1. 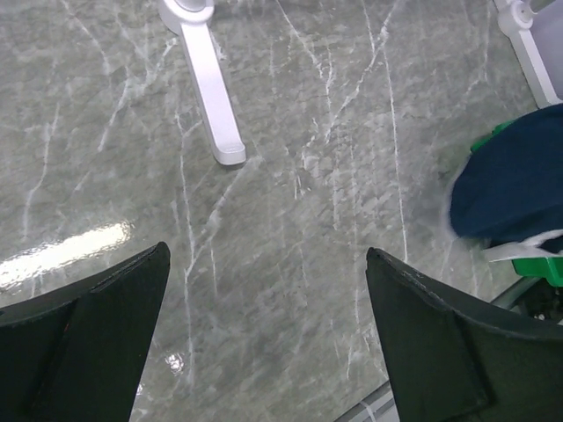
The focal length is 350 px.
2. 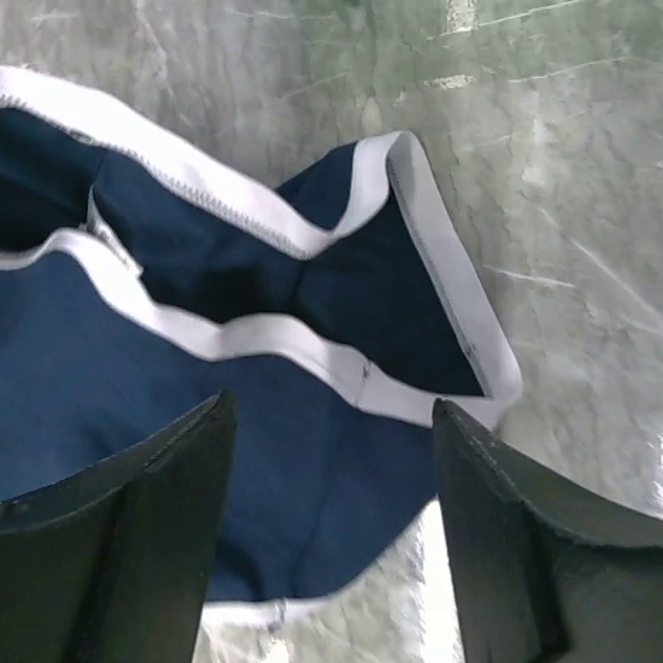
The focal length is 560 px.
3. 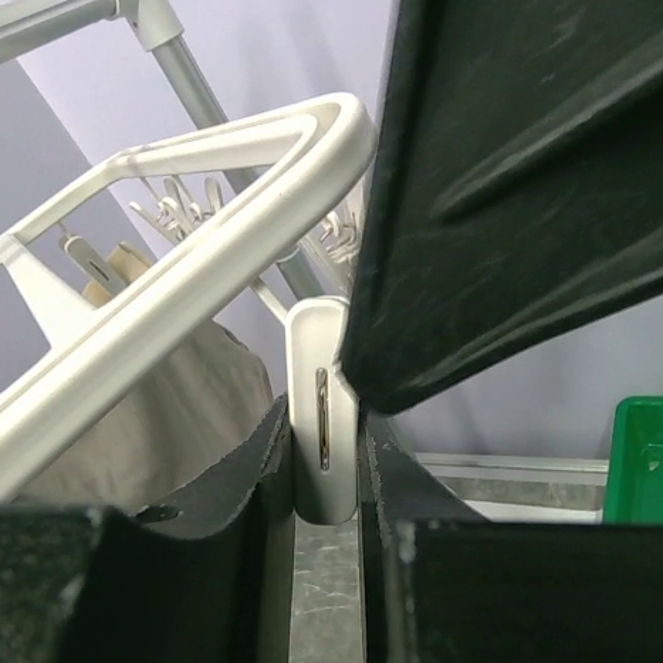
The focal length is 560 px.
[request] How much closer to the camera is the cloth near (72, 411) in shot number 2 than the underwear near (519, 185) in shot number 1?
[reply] 3.1 inches
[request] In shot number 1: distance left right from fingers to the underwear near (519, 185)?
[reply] 8.5 inches right
